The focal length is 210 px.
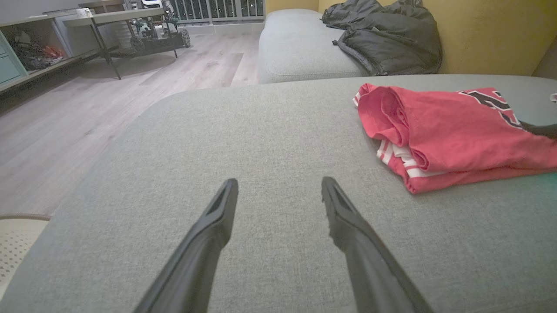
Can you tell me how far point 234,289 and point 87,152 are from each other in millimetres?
1234

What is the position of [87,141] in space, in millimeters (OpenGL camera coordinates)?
(-1001, 53, -1082)

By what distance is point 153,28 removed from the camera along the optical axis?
259.4 cm

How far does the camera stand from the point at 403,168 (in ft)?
0.717

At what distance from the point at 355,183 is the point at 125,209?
241 mm

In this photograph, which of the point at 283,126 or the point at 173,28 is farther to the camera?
the point at 173,28

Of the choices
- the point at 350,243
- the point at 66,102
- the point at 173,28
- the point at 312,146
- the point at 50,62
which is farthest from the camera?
the point at 173,28

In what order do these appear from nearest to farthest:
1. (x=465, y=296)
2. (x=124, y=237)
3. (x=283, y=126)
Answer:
(x=465, y=296) → (x=124, y=237) → (x=283, y=126)

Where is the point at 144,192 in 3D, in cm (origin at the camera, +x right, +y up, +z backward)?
(-14.8, -4.6, -23.2)

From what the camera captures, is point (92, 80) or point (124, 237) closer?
point (124, 237)

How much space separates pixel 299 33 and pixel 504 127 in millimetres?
933

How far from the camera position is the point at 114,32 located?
2.779 meters

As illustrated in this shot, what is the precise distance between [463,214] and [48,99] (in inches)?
96.44

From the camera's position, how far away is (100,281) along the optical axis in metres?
0.165

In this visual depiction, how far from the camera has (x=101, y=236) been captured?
7.72 inches

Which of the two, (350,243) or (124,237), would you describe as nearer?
(350,243)

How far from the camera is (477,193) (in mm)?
209

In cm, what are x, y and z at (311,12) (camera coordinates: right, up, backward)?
(32.0, 130.1, -195.8)

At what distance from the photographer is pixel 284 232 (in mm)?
189

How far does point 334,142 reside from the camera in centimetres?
27.4

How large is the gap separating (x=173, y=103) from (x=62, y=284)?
0.343 m

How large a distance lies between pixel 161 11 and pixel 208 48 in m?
0.743

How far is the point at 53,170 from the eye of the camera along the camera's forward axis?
909mm
